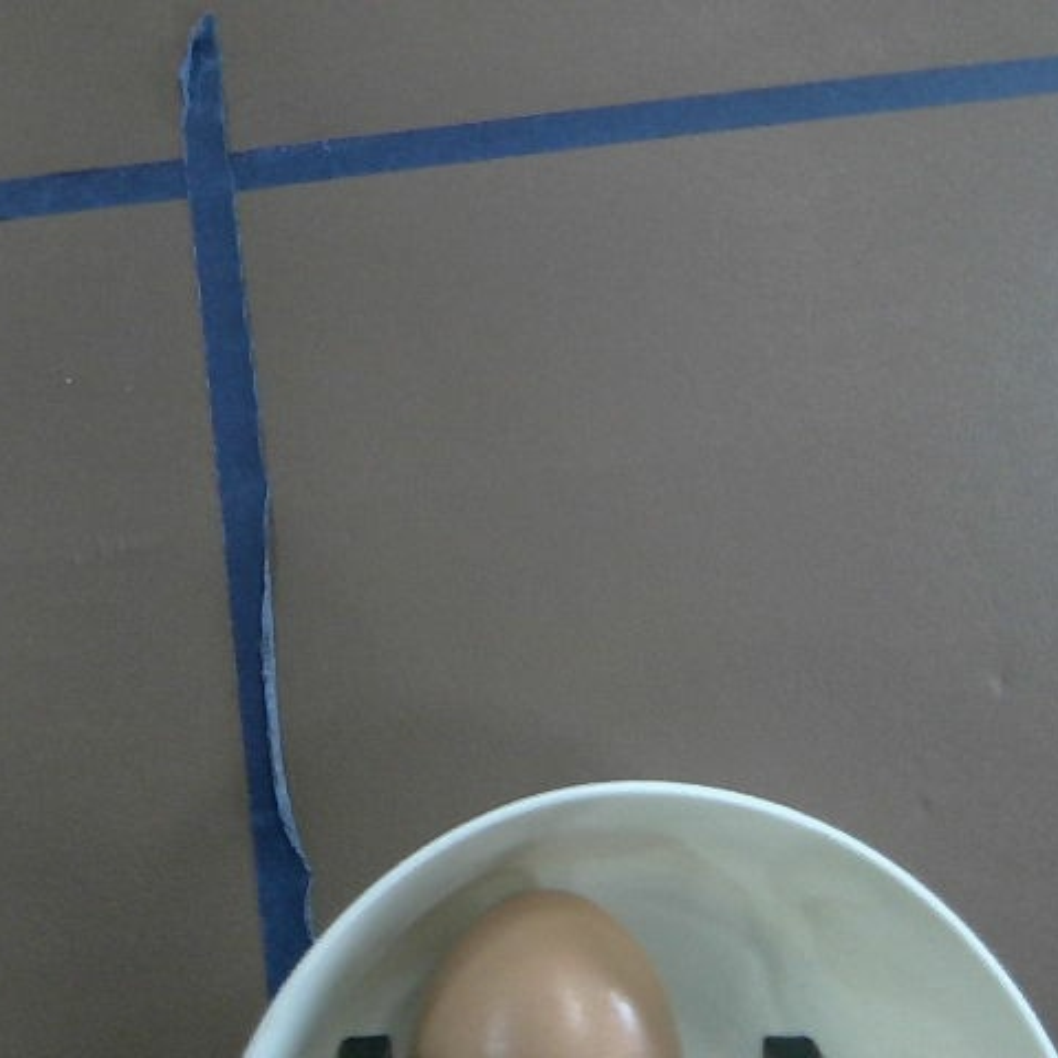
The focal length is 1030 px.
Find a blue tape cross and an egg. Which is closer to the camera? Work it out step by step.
Blue tape cross: pixel (281, 869), depth ≈ 18.9 cm
Egg: pixel (545, 979), depth ≈ 15.8 cm
Comparison: 15.8 < 18.9
Answer: egg
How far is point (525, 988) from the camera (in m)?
0.157
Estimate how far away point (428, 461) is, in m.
0.210
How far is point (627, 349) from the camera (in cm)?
21.9
